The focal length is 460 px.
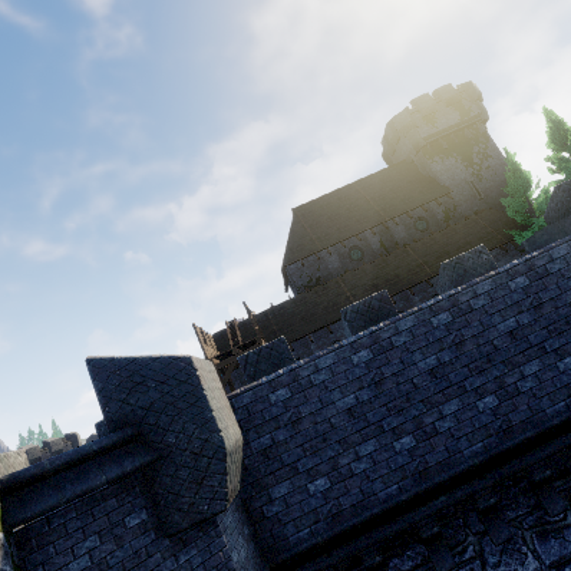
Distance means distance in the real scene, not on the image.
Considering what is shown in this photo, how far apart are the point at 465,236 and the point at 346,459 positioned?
31.1 metres

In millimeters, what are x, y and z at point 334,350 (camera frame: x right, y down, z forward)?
(843, 1087, 7798)

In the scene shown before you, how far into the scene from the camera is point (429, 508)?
7.29 meters

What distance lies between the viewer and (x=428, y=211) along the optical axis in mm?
37979

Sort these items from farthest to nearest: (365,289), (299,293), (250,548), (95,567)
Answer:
1. (299,293)
2. (365,289)
3. (250,548)
4. (95,567)

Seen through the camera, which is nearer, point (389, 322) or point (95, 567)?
point (95, 567)

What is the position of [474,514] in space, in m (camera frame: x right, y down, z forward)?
(3.08, 3.71, 7.64)

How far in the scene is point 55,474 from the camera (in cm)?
483

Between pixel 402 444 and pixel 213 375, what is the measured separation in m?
3.28

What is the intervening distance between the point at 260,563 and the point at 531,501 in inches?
176

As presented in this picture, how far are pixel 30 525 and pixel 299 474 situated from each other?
397 centimetres

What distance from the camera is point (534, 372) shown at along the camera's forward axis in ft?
24.9

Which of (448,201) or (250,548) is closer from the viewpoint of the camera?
(250,548)

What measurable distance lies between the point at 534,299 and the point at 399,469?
3660 mm

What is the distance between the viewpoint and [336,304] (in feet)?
111

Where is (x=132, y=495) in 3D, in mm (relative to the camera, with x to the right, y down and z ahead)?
(-1707, 2344, 5250)

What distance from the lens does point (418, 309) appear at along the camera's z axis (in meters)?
7.89

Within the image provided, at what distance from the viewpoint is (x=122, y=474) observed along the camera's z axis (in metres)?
5.08

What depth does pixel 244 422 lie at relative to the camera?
25.0 feet

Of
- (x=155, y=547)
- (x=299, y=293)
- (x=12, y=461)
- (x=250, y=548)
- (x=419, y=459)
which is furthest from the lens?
(x=299, y=293)

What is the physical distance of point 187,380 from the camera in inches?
221

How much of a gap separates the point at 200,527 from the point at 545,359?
5.93 meters
